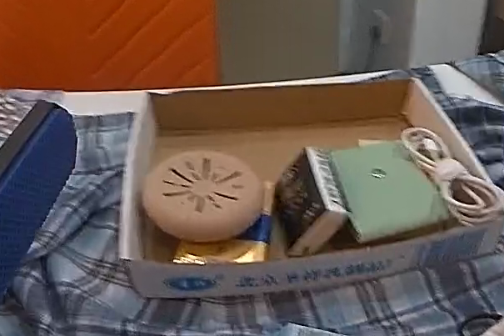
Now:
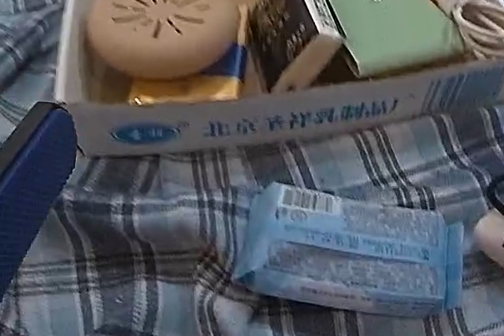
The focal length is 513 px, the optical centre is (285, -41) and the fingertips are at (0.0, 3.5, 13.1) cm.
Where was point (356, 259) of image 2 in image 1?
out of view
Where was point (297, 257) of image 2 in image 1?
out of view
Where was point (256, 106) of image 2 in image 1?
[277, 266]
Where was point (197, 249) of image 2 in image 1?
out of view
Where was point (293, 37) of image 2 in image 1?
[308, 211]
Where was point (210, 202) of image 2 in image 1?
[241, 335]
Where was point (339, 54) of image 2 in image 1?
[345, 226]
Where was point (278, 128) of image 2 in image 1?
[295, 281]
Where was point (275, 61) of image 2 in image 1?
[294, 228]
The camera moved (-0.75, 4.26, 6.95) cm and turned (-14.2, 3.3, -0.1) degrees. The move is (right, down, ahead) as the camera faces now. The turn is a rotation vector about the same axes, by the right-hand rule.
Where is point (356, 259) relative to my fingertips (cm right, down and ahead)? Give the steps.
Same point in image 1: out of view, so can't triangulate
Depth ≈ 15.9 cm
Right of the camera ≈ 2.5 cm
Down from the camera ≈ 10.7 cm
Offset = (right, down, depth) - fingertips = (2.5, 10.7, 15.9) - (0.0, 3.5, 13.1) = (2.5, 7.2, 2.8) cm
Is that point where the fingertips would close? no
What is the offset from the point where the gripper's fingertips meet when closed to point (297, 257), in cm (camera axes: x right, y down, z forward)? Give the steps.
Same point in image 1: out of view, so can't triangulate
Depth ≈ 15.9 cm
Right of the camera ≈ 0.4 cm
Down from the camera ≈ 10.5 cm
Offset = (right, down, depth) - fingertips = (0.4, 10.5, 15.9) - (0.0, 3.5, 13.1) = (0.4, 7.0, 2.8) cm
Is that point where the fingertips would close? no
